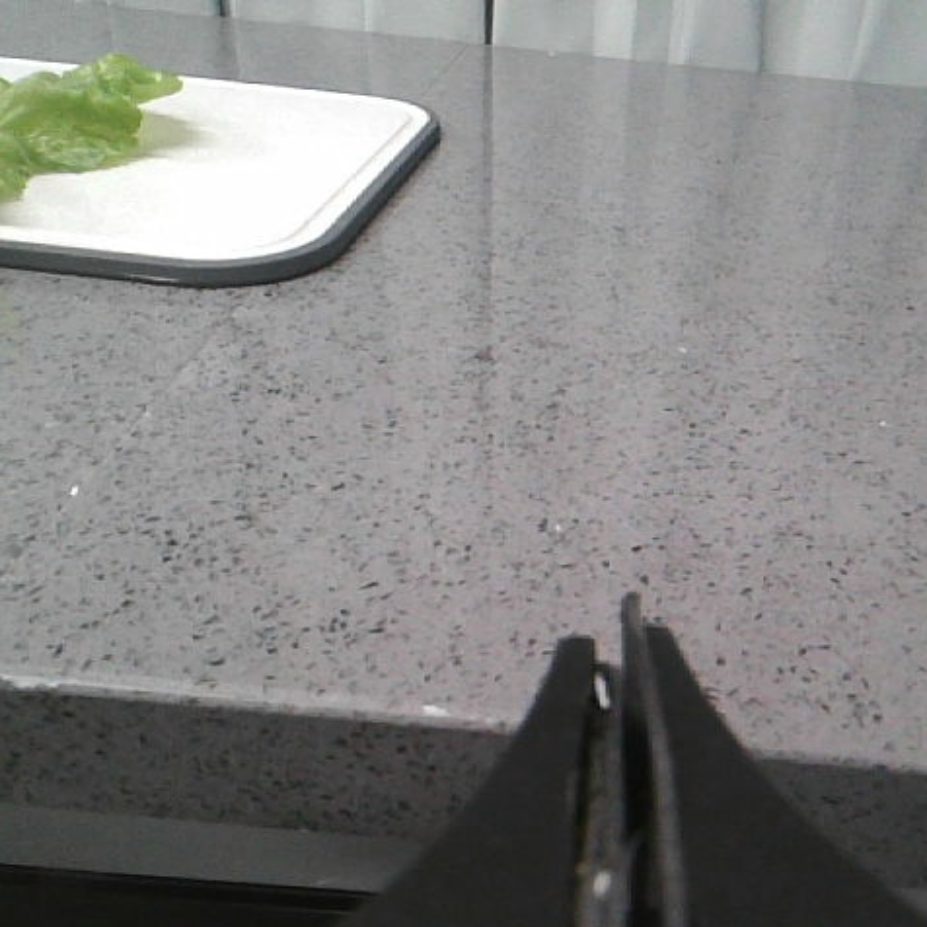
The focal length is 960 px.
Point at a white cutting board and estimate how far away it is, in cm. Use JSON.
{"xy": [244, 174], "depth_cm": 40.8}
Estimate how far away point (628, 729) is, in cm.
9.6
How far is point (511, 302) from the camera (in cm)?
33.7
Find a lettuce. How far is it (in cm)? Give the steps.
Pixel: (71, 121)
Edge pixels: (70, 71), (86, 169)
Apparent size = sqrt((86 - 70)^2 + (169 - 71)^2) = 99 px
Physical size: about 4.4 cm
Distance = focal length * physical size / apparent size = 960 * 4.4 / 99 = 42.7 cm
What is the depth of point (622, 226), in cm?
41.3
